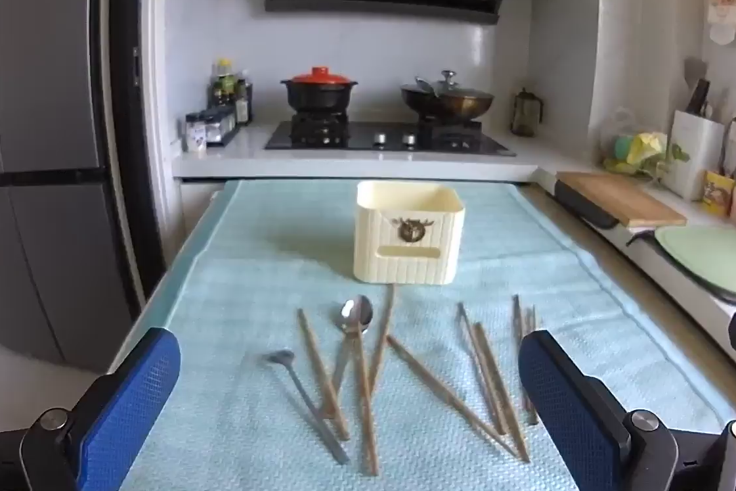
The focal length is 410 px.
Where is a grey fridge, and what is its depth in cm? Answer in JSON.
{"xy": [16, 79], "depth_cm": 83.6}
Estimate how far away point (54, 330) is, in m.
1.172
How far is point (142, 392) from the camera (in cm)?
8.3
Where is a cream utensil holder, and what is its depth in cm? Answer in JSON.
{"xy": [410, 225], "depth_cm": 57.7}
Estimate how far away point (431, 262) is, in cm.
60.2
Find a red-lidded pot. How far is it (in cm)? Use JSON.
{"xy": [315, 91], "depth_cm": 120.4}
